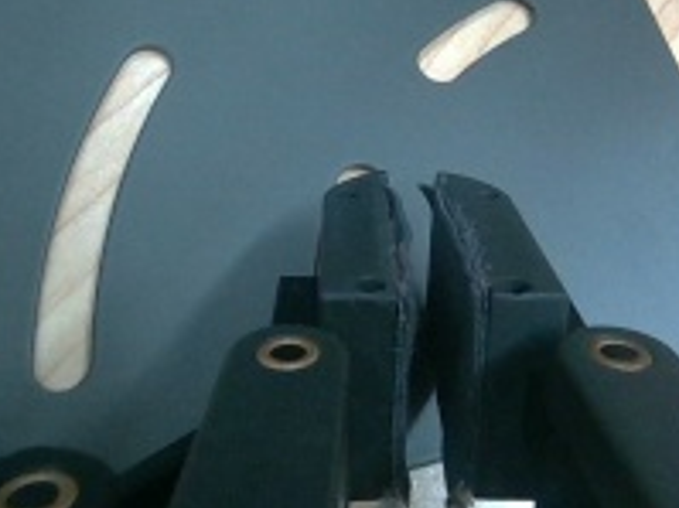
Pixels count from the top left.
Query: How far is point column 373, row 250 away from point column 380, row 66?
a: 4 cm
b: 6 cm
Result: b
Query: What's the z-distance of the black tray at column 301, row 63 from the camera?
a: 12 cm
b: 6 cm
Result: a
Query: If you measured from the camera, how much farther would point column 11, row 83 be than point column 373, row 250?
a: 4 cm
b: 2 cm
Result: a
